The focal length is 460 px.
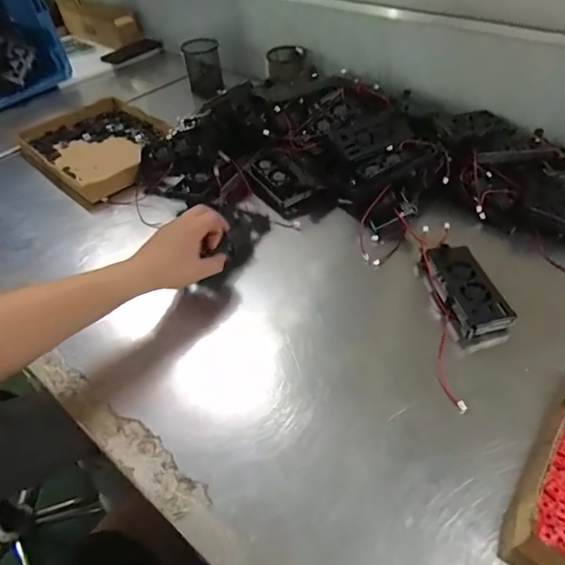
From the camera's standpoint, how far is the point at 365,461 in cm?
45.6

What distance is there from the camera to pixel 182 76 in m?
1.140

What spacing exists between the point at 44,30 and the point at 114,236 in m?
0.737

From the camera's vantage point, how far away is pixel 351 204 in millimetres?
751

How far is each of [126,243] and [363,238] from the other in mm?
377

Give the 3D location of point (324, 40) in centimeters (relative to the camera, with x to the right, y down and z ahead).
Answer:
(9.9, -56.9, 107.4)

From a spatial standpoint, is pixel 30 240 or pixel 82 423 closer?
pixel 82 423

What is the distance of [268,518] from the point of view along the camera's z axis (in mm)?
419

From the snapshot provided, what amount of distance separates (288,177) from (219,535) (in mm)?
522

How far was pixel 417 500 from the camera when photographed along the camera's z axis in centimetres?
42.5

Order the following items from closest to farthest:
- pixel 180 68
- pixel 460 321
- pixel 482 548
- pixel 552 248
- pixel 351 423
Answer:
pixel 482 548
pixel 351 423
pixel 460 321
pixel 552 248
pixel 180 68

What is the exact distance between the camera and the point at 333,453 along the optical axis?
464 mm

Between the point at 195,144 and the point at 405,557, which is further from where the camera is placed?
the point at 195,144

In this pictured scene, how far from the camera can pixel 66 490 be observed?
3.630 ft

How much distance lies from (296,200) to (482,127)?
0.333 metres

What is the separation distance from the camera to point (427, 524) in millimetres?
409

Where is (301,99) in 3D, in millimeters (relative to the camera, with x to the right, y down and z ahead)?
(34, -328, 817)

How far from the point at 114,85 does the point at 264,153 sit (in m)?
0.628

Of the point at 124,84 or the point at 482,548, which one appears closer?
the point at 482,548

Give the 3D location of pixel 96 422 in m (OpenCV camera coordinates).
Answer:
(-0.203, 0.153, 0.497)

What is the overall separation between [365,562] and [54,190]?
76.6 cm

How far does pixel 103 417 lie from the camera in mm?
500

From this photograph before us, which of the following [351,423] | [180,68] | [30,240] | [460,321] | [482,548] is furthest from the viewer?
[180,68]
